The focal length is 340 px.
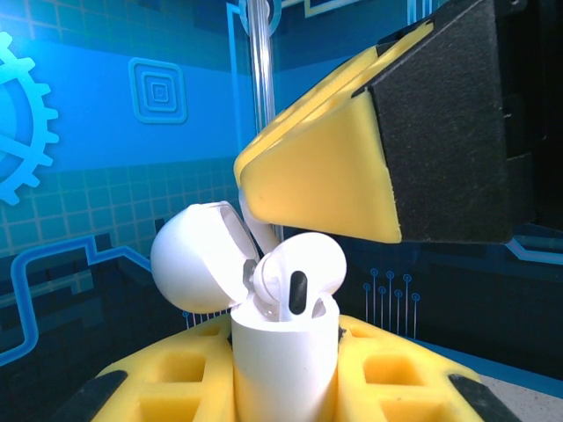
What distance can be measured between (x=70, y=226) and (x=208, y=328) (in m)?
0.55

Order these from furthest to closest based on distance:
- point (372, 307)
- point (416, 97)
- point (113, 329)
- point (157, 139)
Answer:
point (372, 307) > point (157, 139) > point (113, 329) > point (416, 97)

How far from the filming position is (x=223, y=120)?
0.78 metres

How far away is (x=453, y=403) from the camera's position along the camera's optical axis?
6.0 cm

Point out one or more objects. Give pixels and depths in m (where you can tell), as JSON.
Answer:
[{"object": "white charging case", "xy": [283, 369], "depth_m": 0.065}, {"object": "white earbud", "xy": [299, 274]}]

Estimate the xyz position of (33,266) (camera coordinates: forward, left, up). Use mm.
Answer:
(504, 369, -84)

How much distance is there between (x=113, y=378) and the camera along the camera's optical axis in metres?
0.07

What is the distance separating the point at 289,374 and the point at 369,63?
3.63 inches

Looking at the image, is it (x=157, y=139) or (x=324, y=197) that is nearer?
(x=324, y=197)

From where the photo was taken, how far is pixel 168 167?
2.213 feet

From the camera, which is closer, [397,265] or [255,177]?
[255,177]

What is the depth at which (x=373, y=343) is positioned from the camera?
0.08 m

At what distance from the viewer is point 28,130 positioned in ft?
1.61

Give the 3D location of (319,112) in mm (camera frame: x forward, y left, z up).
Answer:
(90, -10, 26)

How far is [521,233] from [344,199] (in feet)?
2.10

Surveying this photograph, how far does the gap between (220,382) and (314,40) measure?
2.658ft

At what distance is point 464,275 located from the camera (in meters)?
0.65

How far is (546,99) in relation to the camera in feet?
0.28
